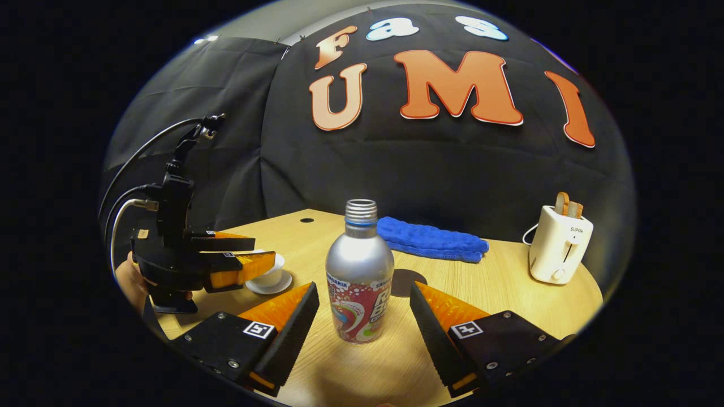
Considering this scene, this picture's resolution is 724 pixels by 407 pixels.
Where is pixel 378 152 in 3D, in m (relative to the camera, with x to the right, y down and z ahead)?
(0.046, -0.196, 0.537)

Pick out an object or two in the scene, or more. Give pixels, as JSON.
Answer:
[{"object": "water bottle", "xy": [360, 277]}]

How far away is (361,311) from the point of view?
0.136 meters

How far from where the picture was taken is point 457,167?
0.427 m

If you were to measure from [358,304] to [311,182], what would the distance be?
63.5 centimetres

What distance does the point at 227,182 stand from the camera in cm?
73.4

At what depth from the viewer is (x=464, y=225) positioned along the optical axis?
1.543ft

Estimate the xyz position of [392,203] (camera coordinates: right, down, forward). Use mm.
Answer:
(91, -18, 568)

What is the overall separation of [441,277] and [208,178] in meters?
1.103

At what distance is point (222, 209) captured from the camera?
763mm

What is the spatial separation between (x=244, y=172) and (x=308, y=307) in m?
0.884

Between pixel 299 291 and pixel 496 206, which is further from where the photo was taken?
pixel 496 206

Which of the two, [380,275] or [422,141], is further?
[422,141]

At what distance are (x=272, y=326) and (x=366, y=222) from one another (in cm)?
9.7

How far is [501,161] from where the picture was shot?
357 millimetres

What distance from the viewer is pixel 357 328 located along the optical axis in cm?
14.6

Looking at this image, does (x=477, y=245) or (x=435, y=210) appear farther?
(x=435, y=210)

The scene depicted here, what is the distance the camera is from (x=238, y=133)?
0.690 m
